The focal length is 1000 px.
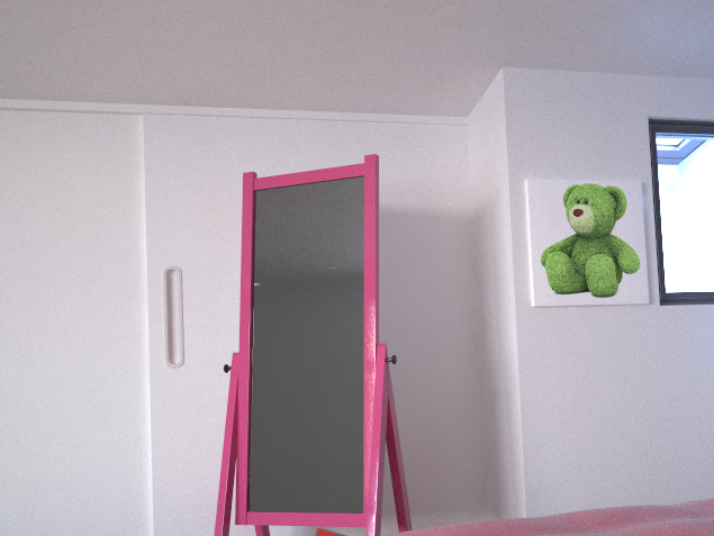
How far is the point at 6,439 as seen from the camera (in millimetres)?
3286

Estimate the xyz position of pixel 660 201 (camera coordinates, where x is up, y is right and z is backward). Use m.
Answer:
(0.24, 1.12, -3.62)

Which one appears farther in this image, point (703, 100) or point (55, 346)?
point (703, 100)

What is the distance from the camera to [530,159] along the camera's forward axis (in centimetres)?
344

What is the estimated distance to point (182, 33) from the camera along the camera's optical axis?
3105mm

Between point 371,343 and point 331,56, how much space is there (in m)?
0.97

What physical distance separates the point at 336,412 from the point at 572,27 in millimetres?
1467

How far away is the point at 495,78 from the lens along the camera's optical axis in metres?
3.52

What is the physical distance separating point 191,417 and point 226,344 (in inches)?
10.8

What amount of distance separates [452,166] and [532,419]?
1.02 m

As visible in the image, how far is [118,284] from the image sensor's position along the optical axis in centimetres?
343

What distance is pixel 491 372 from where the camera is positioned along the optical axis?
357 cm

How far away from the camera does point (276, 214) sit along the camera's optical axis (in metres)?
3.26

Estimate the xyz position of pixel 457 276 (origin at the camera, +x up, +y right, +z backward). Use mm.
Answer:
(-34, 375, -3713)

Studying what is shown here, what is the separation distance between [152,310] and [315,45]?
1.04m

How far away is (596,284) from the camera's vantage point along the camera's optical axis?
3426 mm

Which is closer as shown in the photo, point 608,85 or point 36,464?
point 36,464

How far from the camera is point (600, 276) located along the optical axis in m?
3.43

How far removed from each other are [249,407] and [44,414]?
2.30 feet

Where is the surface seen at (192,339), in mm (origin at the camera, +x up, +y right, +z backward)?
(-248, -561, -3450)
